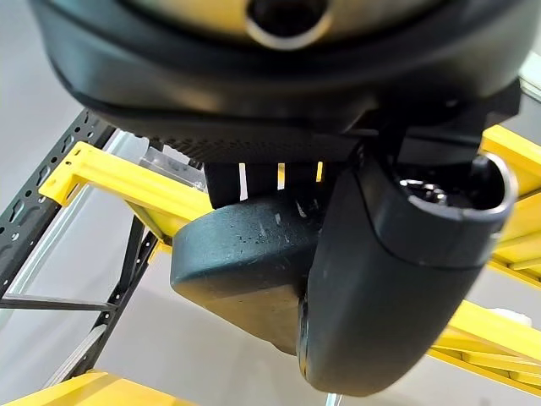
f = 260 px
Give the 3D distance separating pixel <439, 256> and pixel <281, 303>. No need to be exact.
7 centimeters
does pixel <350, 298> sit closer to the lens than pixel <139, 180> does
Yes
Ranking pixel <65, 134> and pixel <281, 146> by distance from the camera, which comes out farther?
Pixel <65, 134>
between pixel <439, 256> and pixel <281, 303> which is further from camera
Pixel <281, 303>
